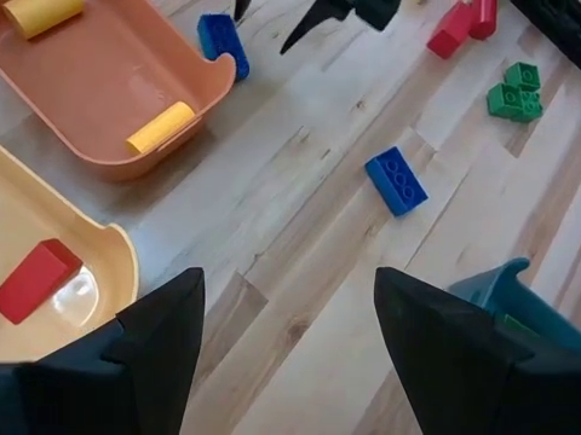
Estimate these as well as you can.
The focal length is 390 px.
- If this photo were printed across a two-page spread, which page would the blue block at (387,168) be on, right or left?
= right
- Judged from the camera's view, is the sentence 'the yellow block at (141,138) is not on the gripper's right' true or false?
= true
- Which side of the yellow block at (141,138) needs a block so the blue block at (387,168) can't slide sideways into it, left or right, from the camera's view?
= right
